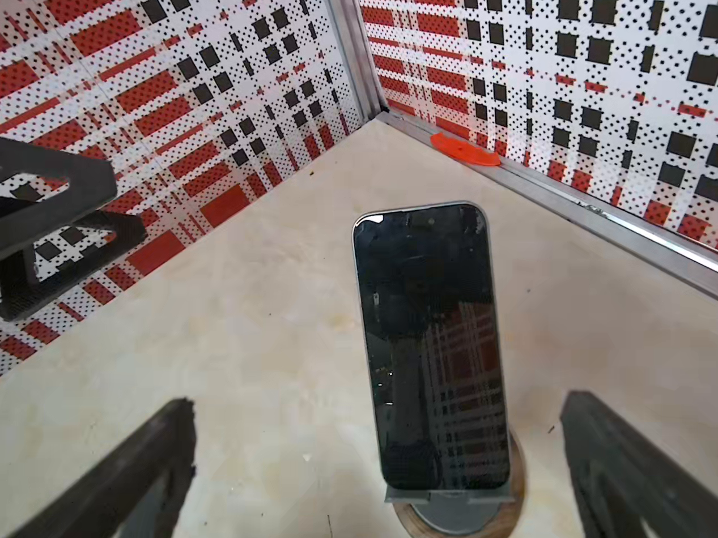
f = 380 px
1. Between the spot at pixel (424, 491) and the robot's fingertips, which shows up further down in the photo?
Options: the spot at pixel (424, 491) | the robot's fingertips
the spot at pixel (424, 491)
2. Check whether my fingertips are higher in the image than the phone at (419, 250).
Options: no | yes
no
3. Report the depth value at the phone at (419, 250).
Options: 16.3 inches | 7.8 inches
7.8 inches
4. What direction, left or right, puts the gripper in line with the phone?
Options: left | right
right
